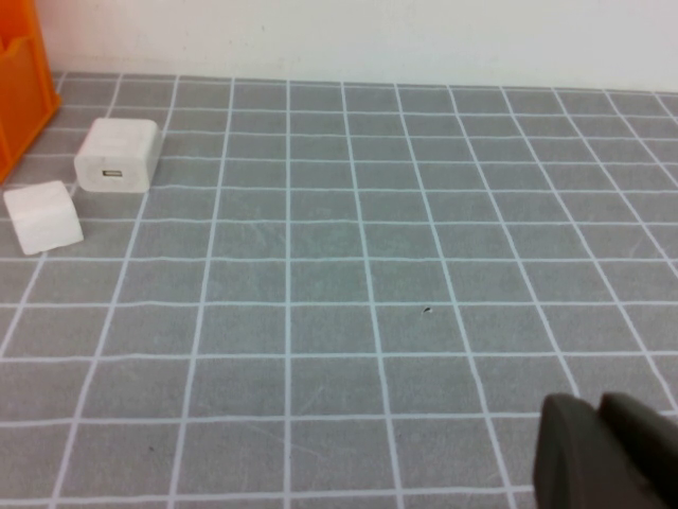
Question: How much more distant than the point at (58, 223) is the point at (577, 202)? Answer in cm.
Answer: approximately 7.8 cm

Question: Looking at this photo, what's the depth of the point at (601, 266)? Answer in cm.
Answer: approximately 40.0 cm

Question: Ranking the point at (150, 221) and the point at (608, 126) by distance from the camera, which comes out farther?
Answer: the point at (608, 126)

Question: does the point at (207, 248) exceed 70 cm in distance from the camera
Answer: no

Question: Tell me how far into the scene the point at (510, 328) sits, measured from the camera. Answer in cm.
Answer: approximately 35.5 cm

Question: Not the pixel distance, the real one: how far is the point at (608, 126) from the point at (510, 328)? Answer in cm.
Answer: approximately 26.6 cm

